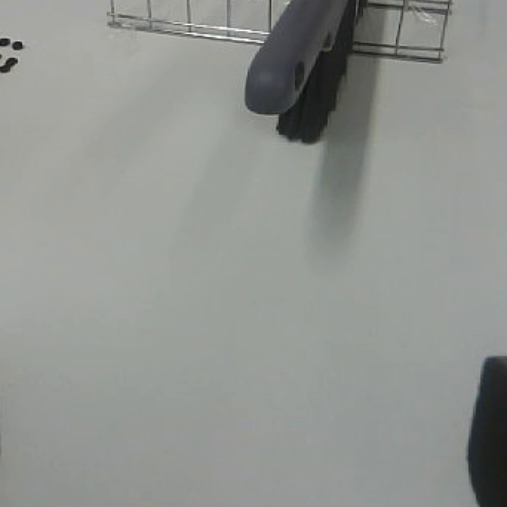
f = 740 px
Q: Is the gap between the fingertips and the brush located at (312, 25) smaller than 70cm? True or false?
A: True
